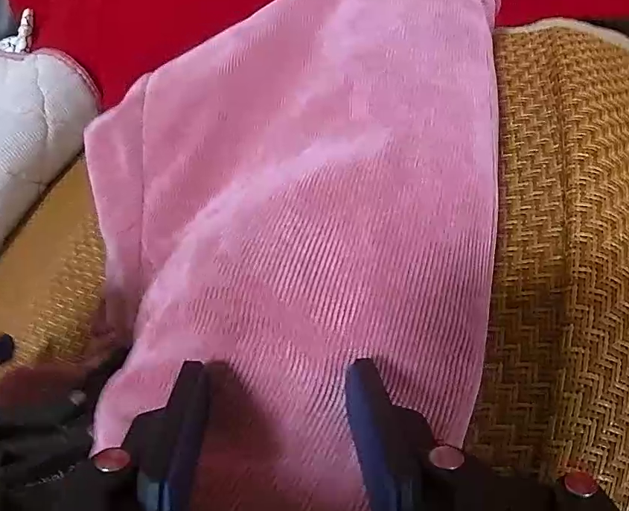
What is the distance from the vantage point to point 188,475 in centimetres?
8.0

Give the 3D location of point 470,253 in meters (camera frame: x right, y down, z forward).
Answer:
(0.048, 0.000, 0.134)

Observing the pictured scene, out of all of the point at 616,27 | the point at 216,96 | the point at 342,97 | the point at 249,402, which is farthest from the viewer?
the point at 616,27

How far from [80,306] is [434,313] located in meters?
0.254

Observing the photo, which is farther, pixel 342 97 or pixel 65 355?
pixel 65 355

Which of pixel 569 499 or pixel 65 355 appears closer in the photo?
pixel 569 499

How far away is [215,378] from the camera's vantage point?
0.122 metres

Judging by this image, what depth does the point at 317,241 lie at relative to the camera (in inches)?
5.36

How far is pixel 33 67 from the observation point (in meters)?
0.479

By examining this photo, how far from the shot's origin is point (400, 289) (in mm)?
127

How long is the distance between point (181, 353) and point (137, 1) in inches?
19.66

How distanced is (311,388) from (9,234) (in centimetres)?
50.0

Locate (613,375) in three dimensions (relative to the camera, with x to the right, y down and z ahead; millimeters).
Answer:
(92, 36, 115)

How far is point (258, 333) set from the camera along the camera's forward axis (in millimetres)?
126

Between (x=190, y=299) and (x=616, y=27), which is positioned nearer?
(x=190, y=299)

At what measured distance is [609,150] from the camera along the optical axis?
0.533 ft

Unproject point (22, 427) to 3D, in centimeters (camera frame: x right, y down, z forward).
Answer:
(-11.0, 6.7, 14.0)

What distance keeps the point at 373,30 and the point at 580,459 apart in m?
0.178

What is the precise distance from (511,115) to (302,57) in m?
0.109

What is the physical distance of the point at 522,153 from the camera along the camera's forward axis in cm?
19.5

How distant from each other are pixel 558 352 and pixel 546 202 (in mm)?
69

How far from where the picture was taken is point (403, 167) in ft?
0.478

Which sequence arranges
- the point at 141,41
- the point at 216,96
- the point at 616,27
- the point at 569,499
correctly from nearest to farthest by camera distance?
the point at 569,499, the point at 216,96, the point at 616,27, the point at 141,41
